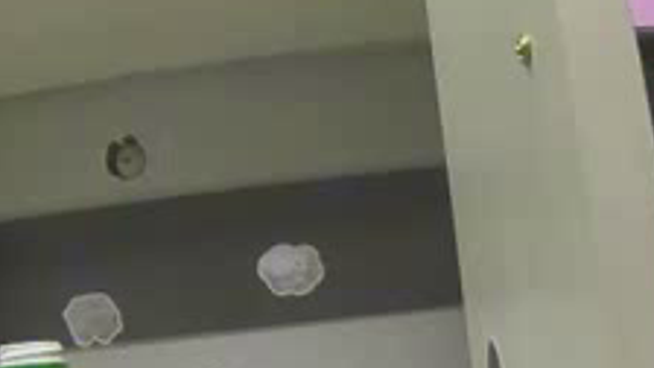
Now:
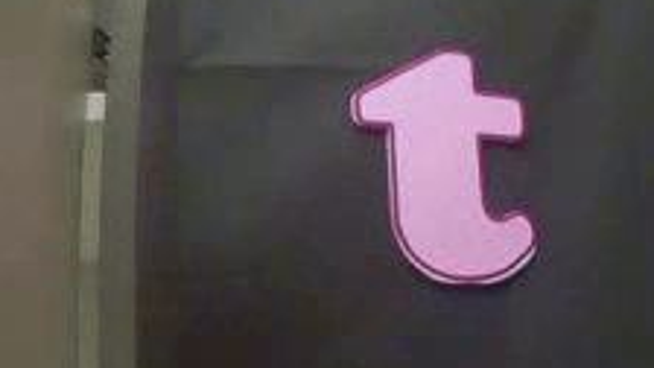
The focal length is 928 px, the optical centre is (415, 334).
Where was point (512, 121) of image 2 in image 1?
out of view
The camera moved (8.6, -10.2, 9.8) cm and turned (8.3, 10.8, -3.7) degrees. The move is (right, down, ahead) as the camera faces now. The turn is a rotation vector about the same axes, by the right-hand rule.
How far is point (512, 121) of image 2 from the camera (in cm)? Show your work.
Same point in image 1: out of view, so can't triangulate
Depth by eye: about 95.2 cm
